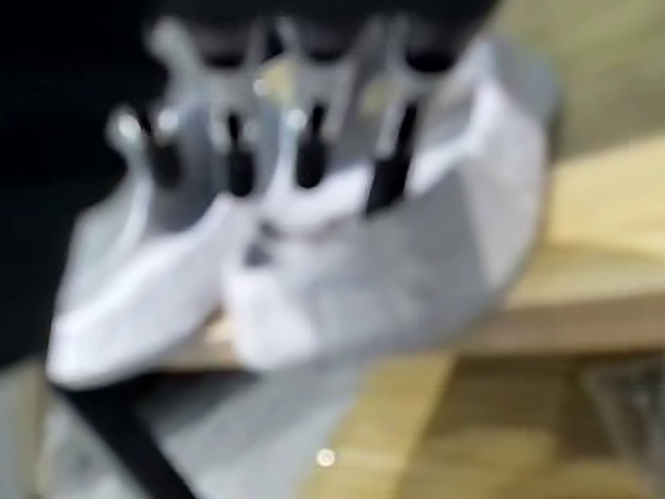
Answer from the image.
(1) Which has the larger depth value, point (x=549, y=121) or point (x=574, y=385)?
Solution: Out of point (x=549, y=121) and point (x=574, y=385), the one further from the camera is point (x=574, y=385).
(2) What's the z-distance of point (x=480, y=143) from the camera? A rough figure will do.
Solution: The camera sees point (x=480, y=143) at a depth of 17 cm.
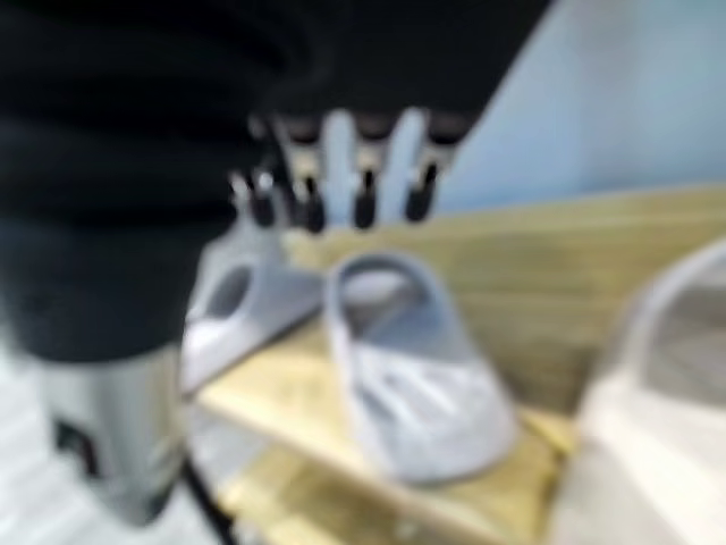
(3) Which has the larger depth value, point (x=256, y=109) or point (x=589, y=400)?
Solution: Out of point (x=256, y=109) and point (x=589, y=400), the one further from the camera is point (x=589, y=400).
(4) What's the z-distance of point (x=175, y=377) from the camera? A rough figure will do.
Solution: The camera sees point (x=175, y=377) at a depth of 9 cm.
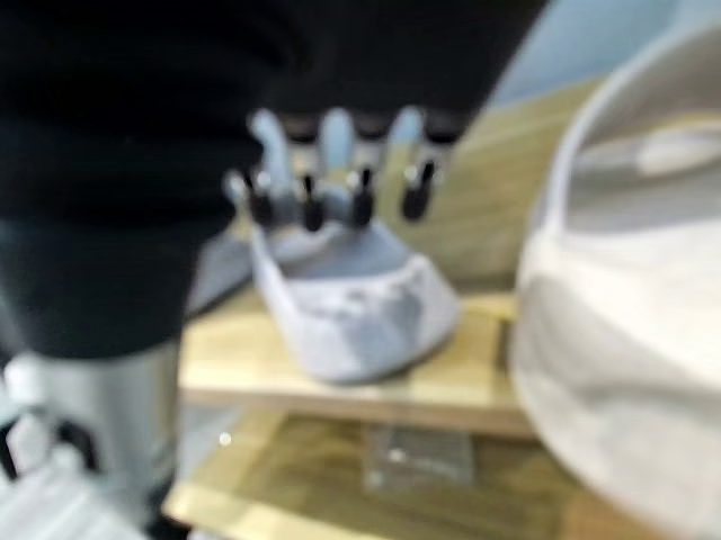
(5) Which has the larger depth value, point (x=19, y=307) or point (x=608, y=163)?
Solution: Out of point (x=19, y=307) and point (x=608, y=163), the one further from the camera is point (x=608, y=163).
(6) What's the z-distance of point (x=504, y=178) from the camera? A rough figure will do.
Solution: The camera sees point (x=504, y=178) at a depth of 29 cm.
